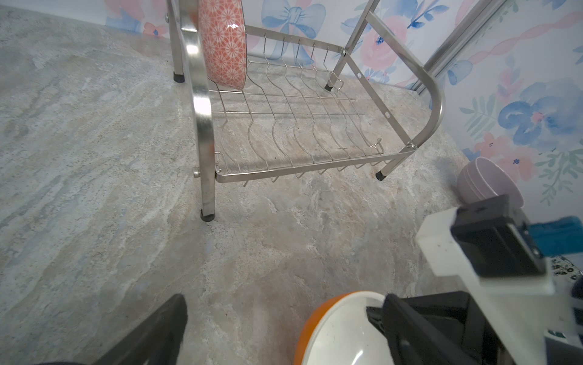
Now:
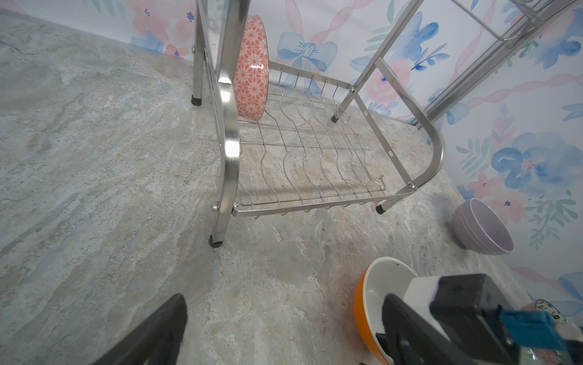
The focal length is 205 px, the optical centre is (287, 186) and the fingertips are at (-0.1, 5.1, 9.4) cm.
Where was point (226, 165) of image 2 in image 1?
[198, 124]
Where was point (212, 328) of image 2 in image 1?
[208, 298]
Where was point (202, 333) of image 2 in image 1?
[198, 304]
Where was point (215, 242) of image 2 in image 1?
[205, 215]
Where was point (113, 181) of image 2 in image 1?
[96, 162]
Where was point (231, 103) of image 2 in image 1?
[199, 56]
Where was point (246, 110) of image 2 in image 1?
[227, 76]
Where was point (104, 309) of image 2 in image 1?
[96, 285]
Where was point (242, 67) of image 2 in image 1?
[216, 26]
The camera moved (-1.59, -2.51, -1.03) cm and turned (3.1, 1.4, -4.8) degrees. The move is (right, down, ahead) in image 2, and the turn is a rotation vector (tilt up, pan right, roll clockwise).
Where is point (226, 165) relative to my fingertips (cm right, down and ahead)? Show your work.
Match in image 1: (198, 124)
Lens distortion: small
Corrected for the turn = (198, 124) rotated by (-3.1, -1.4, 4.8) degrees = (198, 128)
Shift in y = 128 - 165 = -37 px
Pixels from centre = 128 - 186 = -58 px
Depth = (focal length * move down - pixels from centre * move ahead) / shift = (205 * (-2.51) - (-58) * (-1.03)) / (-37) = (-514.55 - 59.74) / (-37) = -574.29 / (-37) = 15.5 cm
Right of the camera = (x - centre x) * depth / focal length = (226 - 287) * 15.5 / 205 = -4.6 cm
Down from the camera = (y - centre y) * depth / focal length = (165 - 186) * 15.5 / 205 = -1.6 cm
From the fingertips = (right, down, depth) - fingertips = (-4.6, -1.6, 15.5) - (-0.1, 5.1, 9.4) = (-4.5, -6.7, 6.1) cm
Is that point where the fingertips would close? no
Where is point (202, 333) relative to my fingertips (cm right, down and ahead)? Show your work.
Match in image 1: (198, 304)
Lens distortion: small, but non-square pixels can throw off triangulation
Depth by eye: about 19.9 cm
Right of the camera: about -8.2 cm
Down from the camera: about 13.3 cm
From the fingertips = (right, down, depth) - fingertips = (-8.2, 13.3, 19.9) - (-0.1, 5.1, 9.4) = (-8.1, 8.2, 10.5) cm
Is that point where the fingertips would close? no
